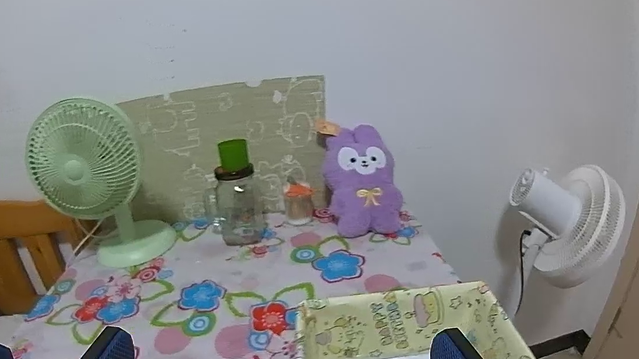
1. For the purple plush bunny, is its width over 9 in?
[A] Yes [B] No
[B] No
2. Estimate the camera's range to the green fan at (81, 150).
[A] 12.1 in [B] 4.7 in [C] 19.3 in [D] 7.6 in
[C] 19.3 in
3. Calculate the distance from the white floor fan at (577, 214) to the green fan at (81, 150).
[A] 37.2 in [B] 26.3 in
[A] 37.2 in
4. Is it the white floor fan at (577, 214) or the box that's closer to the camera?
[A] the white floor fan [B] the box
[B] the box
